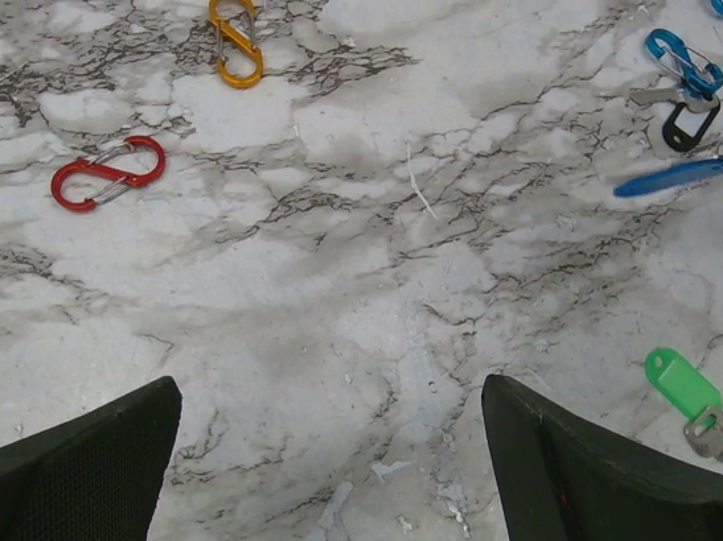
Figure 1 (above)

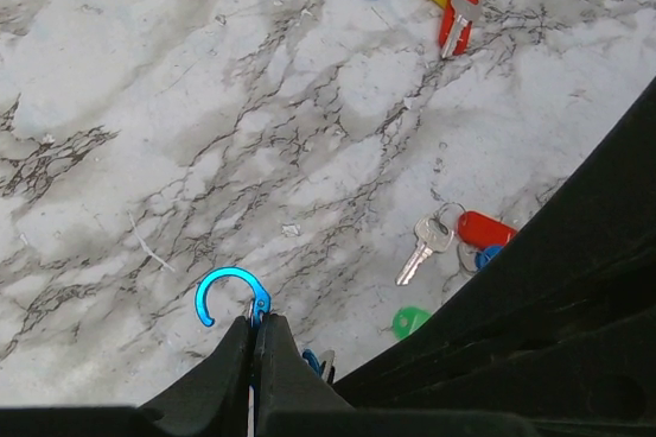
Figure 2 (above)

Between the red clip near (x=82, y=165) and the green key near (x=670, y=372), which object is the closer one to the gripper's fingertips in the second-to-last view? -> The red clip.
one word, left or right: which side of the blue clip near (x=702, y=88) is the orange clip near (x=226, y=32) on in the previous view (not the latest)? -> Left.
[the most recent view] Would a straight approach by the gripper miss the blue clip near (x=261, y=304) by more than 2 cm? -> No.
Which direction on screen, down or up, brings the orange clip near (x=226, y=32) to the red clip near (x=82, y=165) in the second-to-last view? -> Down.
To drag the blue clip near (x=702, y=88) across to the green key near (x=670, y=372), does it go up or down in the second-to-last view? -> Down.
